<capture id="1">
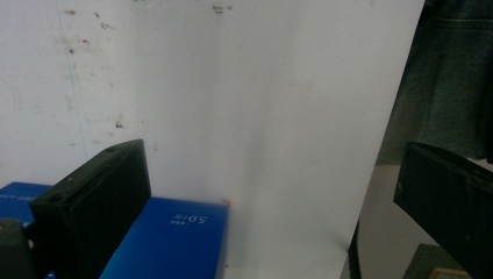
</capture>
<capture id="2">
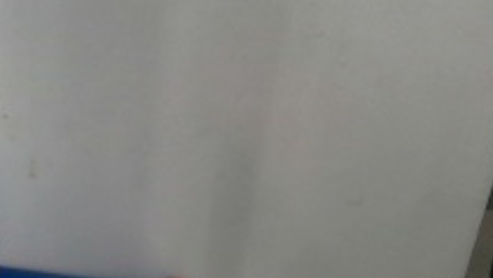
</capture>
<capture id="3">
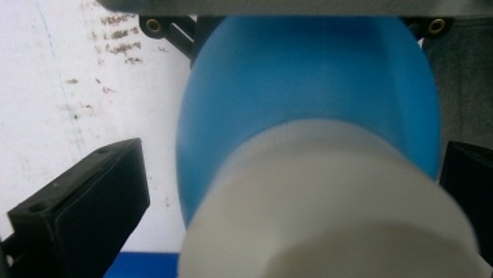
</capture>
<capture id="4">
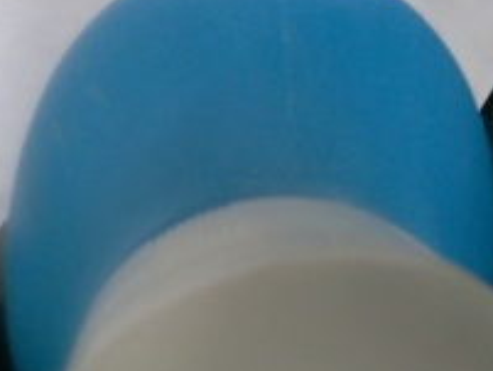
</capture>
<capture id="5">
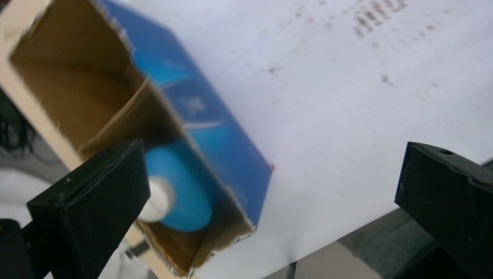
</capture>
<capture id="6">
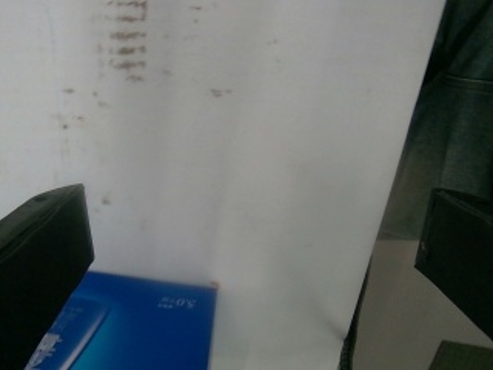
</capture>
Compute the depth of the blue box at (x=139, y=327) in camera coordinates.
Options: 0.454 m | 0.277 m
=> 0.277 m
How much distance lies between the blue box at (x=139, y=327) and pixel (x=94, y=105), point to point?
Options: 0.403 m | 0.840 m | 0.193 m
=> 0.193 m
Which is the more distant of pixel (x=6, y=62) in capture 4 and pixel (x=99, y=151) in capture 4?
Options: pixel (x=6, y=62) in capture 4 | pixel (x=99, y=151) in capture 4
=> pixel (x=6, y=62) in capture 4
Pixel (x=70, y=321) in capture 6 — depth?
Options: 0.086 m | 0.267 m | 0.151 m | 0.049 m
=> 0.267 m
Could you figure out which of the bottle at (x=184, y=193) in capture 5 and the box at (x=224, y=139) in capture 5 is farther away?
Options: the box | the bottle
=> the box
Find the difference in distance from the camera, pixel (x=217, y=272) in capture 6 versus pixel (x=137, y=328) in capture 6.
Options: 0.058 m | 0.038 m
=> 0.058 m
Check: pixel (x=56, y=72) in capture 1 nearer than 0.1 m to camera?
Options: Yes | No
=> No
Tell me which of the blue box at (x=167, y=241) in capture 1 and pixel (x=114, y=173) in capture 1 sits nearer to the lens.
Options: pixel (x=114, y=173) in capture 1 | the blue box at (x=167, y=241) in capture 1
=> pixel (x=114, y=173) in capture 1
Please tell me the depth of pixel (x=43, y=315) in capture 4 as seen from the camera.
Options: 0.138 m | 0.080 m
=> 0.080 m
